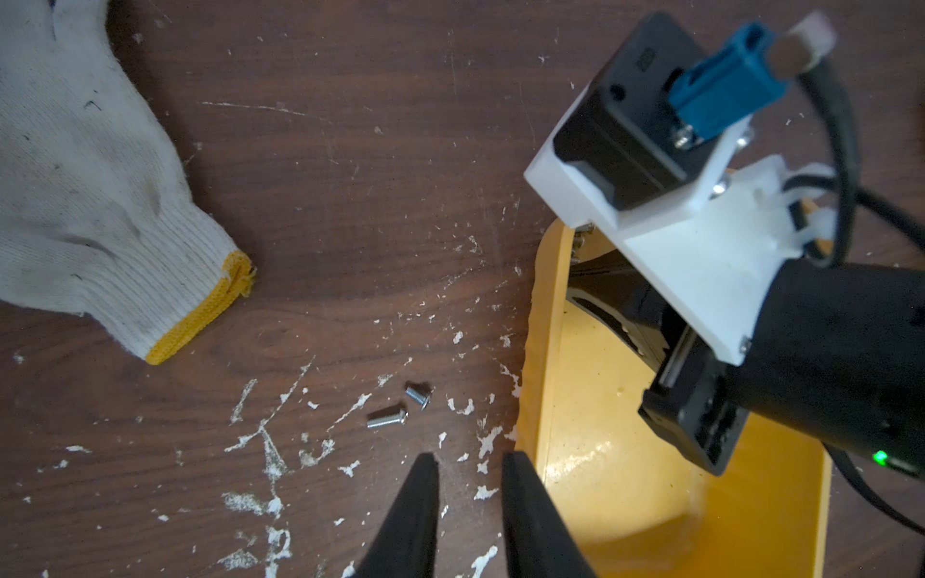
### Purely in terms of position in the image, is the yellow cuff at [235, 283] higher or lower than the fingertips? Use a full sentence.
In the image, the yellow cuff at [235, 283] appears higher than the fingertips.

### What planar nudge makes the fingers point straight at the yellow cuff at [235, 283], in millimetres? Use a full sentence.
Aiming the tool tip at the yellow cuff without moving forward requires 125 mm left and 9 mm up.

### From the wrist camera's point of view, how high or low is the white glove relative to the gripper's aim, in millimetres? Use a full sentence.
In the end effector frame, the vertical misalignment between the approach axis and the white glove is 30 mm up.

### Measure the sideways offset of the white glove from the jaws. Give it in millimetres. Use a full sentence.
The sideways correction needed to align the end effector with the white glove is 183 mm left.

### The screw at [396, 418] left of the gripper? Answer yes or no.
Yes

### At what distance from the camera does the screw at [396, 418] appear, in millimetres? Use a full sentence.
From where the picture was taken, the screw at [396, 418] is about 193 mm away.

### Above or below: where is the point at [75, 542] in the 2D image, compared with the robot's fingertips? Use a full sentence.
The point at [75, 542] appears below the robot's fingertips in the 2D image.

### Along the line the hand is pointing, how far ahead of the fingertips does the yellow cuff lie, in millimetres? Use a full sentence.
The approach depth from the fingertips to the yellow cuff is about 95 mm.

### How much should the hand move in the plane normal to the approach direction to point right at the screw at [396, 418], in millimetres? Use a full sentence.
The in-plane displacement from the gripper axis to the screw at [396, 418] amounts to 41 mm left and 66 mm down.

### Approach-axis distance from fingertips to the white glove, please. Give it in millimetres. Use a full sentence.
The white glove lies ahead of the gripper tips, along the gripper axis, by 95 mm.

